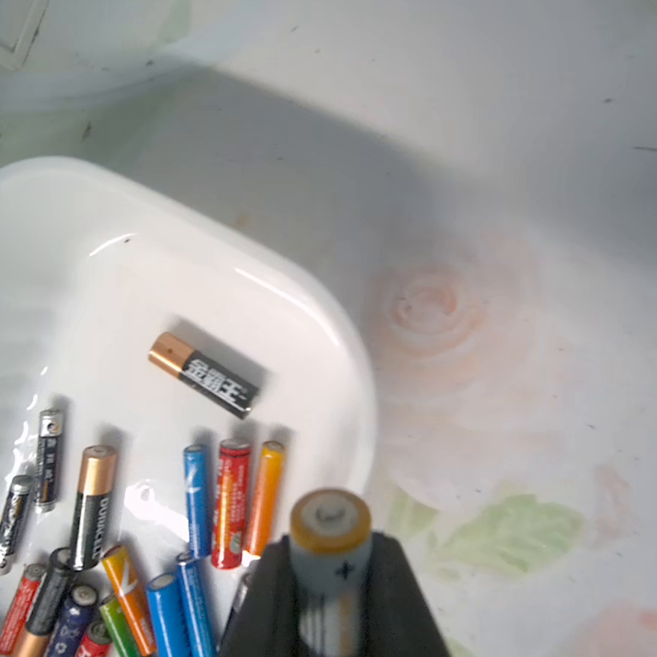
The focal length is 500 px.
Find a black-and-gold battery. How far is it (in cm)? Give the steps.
Location: (175, 355)
Edges: (154, 343), (251, 404)
Size in the image = √((251 − 154)² + (404 − 343)²) = 115 px
Real size ≈ 4.9 cm
Distance from the camera = focal length × real size / size in the image = 500 × 4.9 / 115 = 21.3 cm
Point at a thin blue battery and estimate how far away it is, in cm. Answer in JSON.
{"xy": [81, 606], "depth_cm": 22.7}
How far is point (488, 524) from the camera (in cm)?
20.8
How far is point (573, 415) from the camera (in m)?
0.203
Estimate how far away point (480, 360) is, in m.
0.209
